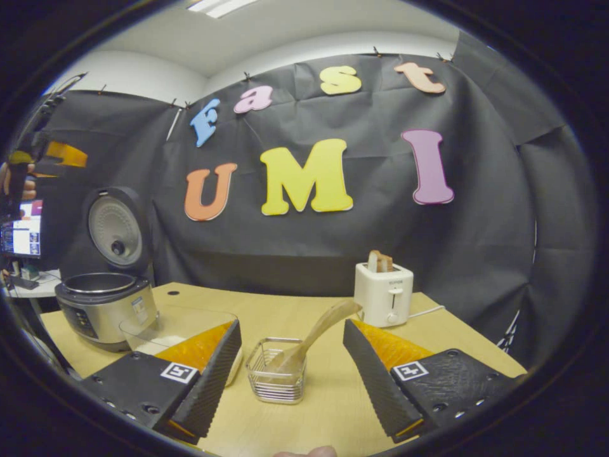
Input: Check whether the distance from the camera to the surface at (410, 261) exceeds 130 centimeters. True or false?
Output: False
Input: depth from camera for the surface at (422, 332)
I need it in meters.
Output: I'd estimate 0.396 meters.
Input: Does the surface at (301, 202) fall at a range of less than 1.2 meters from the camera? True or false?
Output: True
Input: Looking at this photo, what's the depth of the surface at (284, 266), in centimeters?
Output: It's roughly 76.5 centimeters from the lens.
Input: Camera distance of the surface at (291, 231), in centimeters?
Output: It's about 75.7 centimeters away.
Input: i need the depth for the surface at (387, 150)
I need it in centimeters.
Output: About 64.9 centimeters.
